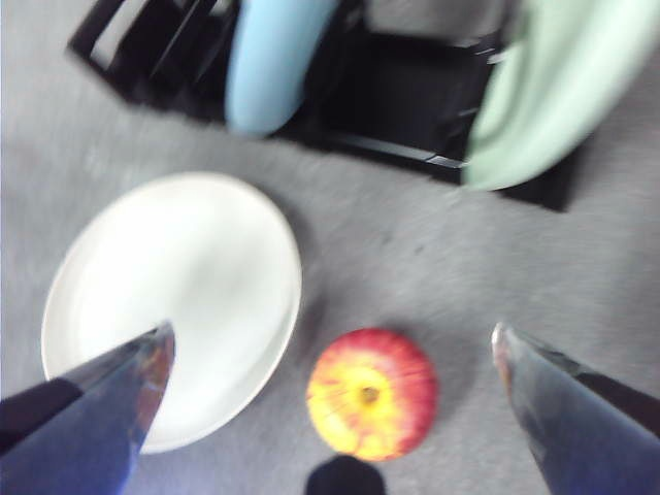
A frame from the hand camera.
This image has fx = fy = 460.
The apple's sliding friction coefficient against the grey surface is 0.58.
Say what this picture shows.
A gripper's view of a red and yellow apple beside a white plate on a grey surface, with a black rack holding blue and pale green items behind them.
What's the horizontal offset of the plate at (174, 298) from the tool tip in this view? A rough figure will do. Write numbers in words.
Left by five inches
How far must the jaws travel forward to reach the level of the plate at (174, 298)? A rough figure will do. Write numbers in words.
Eight inches
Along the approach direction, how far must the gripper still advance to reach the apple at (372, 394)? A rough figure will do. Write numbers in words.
Three inches
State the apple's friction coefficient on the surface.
0.58
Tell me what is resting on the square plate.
The plate is round, and it looks empty.
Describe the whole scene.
A robot gripper's two fingers reach in from the lower corners over a grey surface. Between them is a red and yellow apple, with an empty white round plate to its left. At the top is a black rack holding a light blue item and a pale green one.
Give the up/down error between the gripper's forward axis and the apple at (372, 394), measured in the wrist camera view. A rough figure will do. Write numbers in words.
Down by three inches
